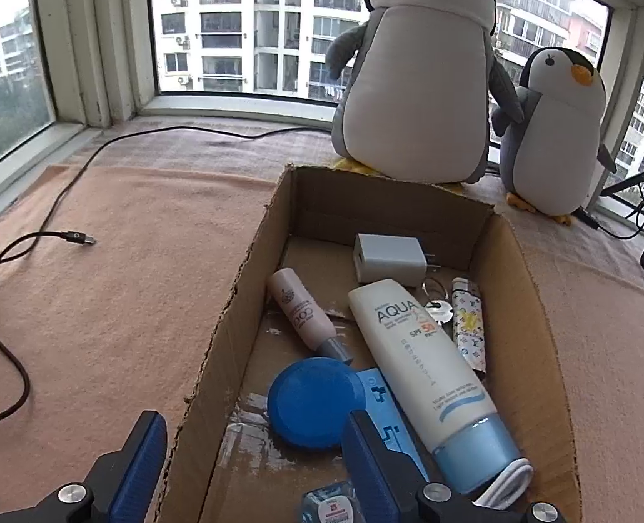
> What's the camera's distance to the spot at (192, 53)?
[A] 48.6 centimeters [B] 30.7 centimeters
A
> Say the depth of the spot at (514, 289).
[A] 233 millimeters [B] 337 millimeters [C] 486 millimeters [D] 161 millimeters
A
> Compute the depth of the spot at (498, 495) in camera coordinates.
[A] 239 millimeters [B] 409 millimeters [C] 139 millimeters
C
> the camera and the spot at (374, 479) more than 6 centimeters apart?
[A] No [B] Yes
B
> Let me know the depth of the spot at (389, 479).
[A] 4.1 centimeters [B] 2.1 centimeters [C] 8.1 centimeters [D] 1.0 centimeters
C
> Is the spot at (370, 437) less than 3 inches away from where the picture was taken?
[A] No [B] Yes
A
